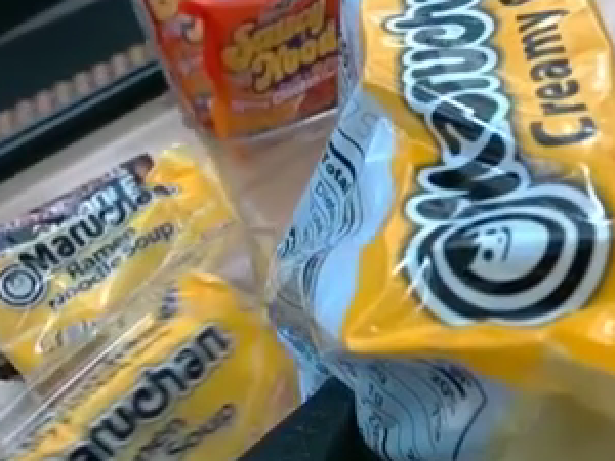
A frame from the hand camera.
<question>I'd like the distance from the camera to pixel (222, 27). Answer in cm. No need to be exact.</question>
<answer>roughly 38 cm</answer>
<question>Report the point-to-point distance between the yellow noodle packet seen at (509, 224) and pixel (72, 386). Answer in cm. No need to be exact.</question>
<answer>roughly 20 cm</answer>
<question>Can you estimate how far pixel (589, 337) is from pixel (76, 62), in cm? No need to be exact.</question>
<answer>roughly 240 cm</answer>
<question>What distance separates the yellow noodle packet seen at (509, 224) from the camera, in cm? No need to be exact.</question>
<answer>roughly 7 cm</answer>
